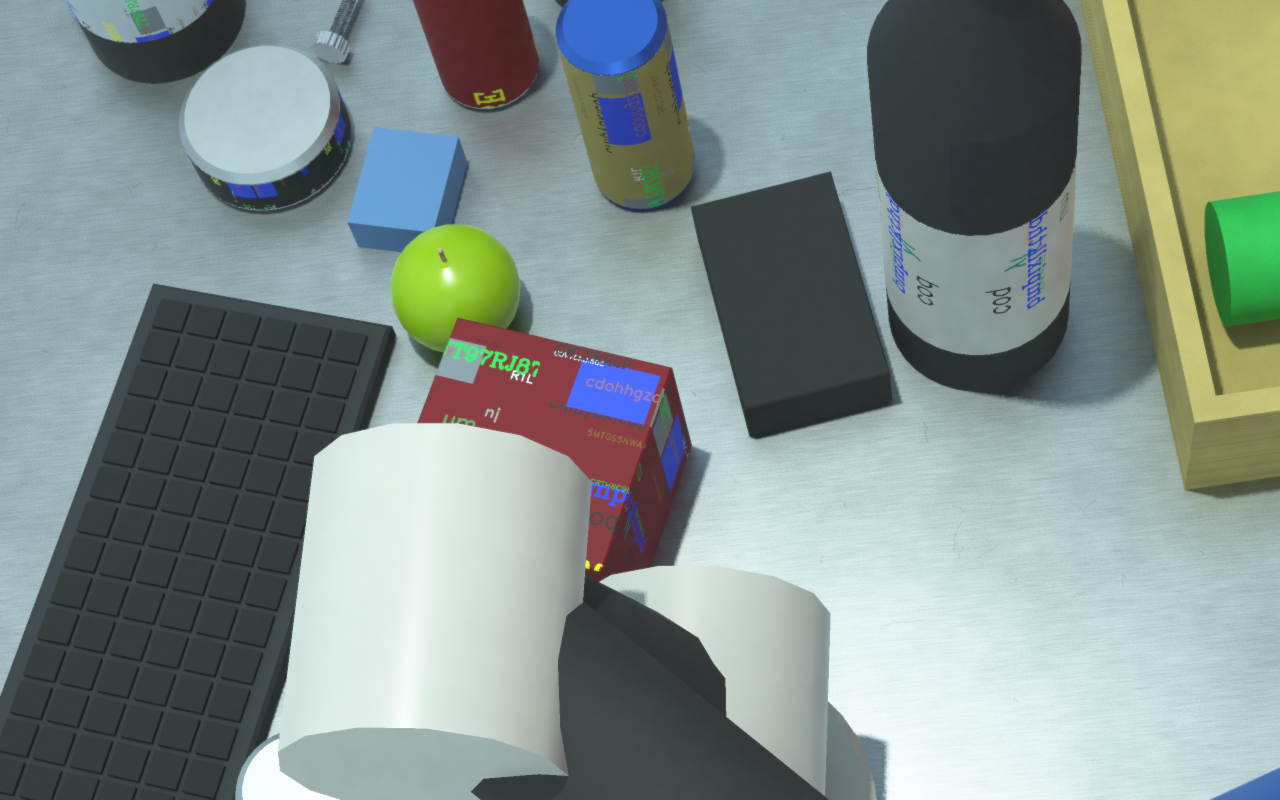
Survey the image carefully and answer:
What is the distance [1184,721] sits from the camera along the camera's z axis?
1185mm

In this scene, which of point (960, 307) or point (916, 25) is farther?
point (960, 307)

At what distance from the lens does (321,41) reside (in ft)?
4.534

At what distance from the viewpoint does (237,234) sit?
135.9 cm

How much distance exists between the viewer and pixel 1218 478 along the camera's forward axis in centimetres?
122.5

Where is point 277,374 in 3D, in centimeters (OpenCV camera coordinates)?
(-18.0, -1.3, 130.1)

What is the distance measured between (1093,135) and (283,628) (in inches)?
18.60

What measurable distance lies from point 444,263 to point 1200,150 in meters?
0.381

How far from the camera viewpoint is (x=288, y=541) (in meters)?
1.260

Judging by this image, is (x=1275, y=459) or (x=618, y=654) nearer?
(x=618, y=654)

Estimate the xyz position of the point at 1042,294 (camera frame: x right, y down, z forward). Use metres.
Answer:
(0.184, -0.048, 1.199)

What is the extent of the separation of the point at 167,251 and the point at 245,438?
0.131 metres

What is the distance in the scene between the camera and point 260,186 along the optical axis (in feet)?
4.385

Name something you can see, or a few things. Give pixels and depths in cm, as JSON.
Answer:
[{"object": "bolt", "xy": [334, 39], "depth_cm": 138.2}, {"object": "keyboard", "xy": [183, 553], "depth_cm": 126.8}]

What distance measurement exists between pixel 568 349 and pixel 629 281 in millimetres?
120

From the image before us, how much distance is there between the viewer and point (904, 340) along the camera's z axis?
4.138 ft

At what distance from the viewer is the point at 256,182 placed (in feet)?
4.376
